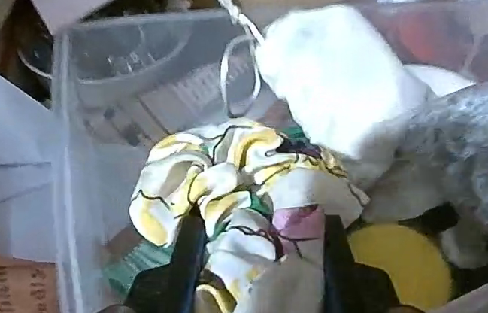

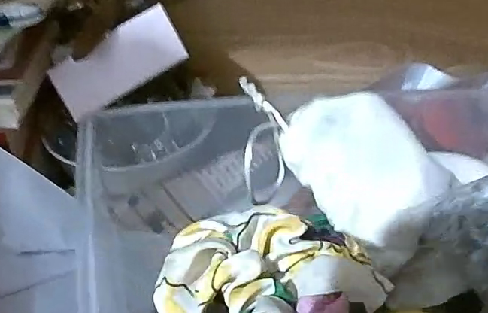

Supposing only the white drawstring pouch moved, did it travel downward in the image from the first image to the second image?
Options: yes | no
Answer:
yes
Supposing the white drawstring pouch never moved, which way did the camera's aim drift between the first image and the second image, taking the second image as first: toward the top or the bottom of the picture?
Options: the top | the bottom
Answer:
the bottom
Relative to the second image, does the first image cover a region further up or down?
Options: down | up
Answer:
down
